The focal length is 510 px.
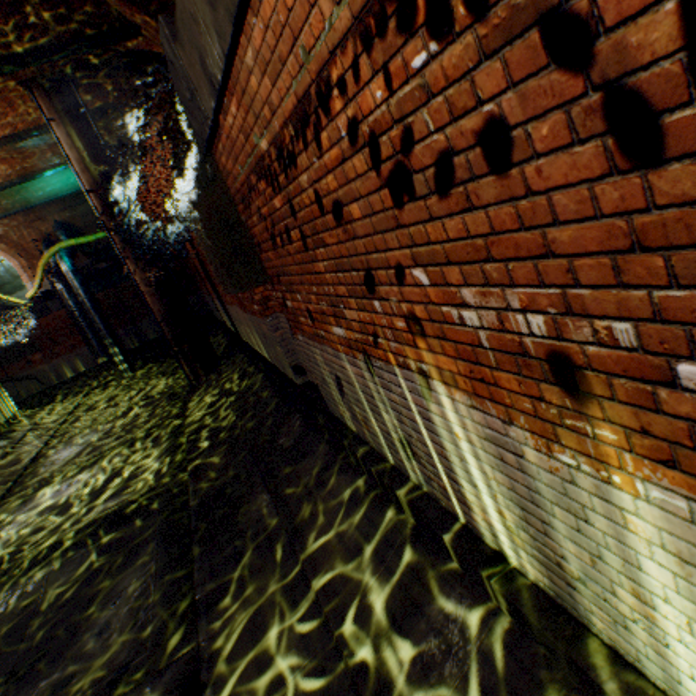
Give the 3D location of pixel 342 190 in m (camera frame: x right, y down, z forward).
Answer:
(-0.02, -0.87, 2.76)

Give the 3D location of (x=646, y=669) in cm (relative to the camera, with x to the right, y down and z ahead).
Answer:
(134, 144, 226)

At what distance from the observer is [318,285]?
4.26 metres

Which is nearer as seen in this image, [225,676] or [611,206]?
[611,206]

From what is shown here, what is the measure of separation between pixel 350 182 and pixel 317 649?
366cm

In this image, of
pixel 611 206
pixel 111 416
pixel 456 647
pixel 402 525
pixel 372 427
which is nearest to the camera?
pixel 611 206

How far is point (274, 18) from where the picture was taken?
2.47 m

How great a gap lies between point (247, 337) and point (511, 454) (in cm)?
1240

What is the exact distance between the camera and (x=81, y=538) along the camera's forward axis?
930cm

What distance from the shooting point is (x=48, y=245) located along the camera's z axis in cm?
2938

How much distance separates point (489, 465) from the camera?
2769 millimetres

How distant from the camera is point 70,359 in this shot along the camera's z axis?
29355 millimetres

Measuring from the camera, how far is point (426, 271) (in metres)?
2.31

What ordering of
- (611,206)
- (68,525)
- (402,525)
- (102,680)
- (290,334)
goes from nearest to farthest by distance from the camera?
(611,206)
(402,525)
(102,680)
(290,334)
(68,525)

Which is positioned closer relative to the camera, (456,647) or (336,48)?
(336,48)

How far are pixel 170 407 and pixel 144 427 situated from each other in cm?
92

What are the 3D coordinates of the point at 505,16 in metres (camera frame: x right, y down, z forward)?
(0.40, -0.84, 1.22)

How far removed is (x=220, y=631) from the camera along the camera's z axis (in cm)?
517

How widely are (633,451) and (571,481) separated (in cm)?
50

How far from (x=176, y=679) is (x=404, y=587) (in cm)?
245

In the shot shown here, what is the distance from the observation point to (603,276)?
1346 mm

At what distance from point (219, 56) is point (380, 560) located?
13.4 ft

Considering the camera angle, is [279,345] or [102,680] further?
[279,345]
